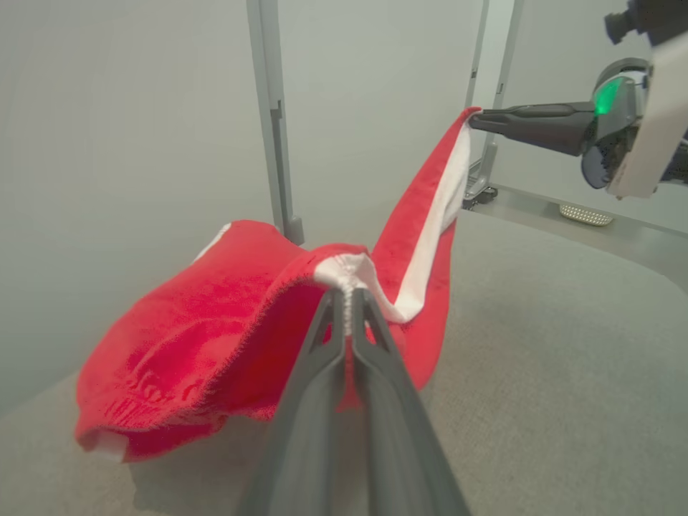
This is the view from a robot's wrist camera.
Query: what is distance of the spot at pixel [200, 192] to the camera
Result: 62 cm, roughly.
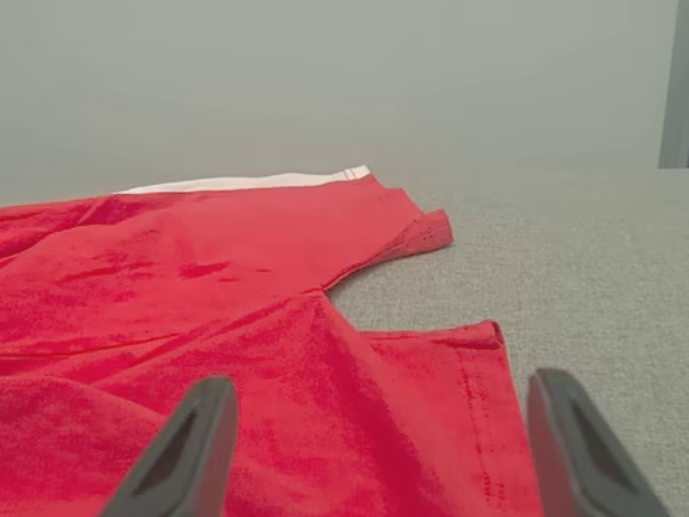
Query: what is distance of the garment at [94, 406] to the camera
Result: 26 cm, roughly.
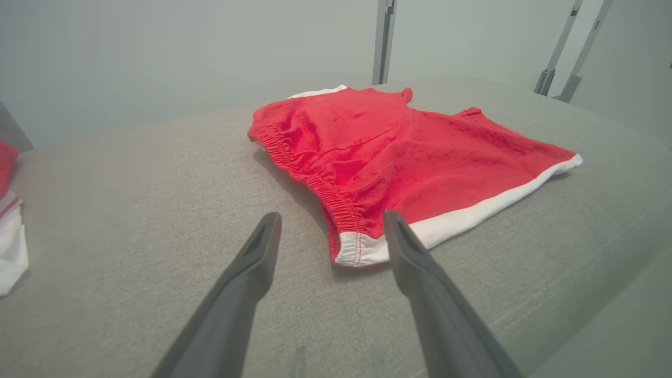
Query: what is distance of the garment at [388, 158] to the camera
Result: 23 cm, roughly.
